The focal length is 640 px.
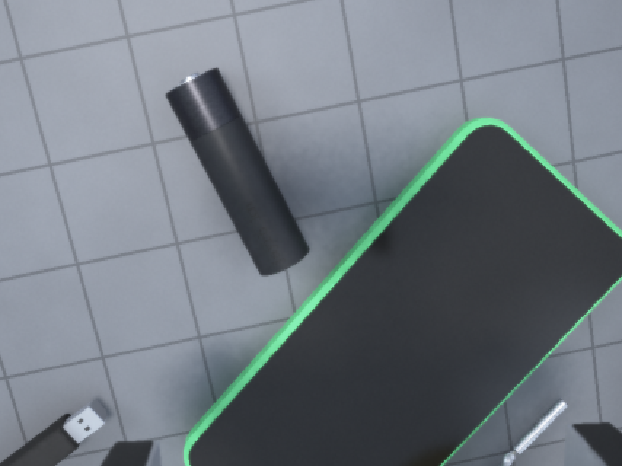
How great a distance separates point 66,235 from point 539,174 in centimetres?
15.7

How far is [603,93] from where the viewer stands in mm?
219

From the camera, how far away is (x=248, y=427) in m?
0.222

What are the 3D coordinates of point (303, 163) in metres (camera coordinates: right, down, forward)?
(-0.003, -0.023, 0.213)

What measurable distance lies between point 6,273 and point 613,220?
208 mm

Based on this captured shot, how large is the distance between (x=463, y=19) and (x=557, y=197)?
0.215 feet

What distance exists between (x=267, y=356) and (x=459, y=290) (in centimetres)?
6.9

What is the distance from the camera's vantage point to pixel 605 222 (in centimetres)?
22.0

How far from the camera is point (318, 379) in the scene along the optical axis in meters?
0.221

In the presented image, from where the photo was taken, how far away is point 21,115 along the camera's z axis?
0.656 feet

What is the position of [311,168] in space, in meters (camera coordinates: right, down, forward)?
(0.000, -0.022, 0.214)

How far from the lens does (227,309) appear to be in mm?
221

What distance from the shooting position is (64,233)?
0.209m

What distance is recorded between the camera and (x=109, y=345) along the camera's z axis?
219mm
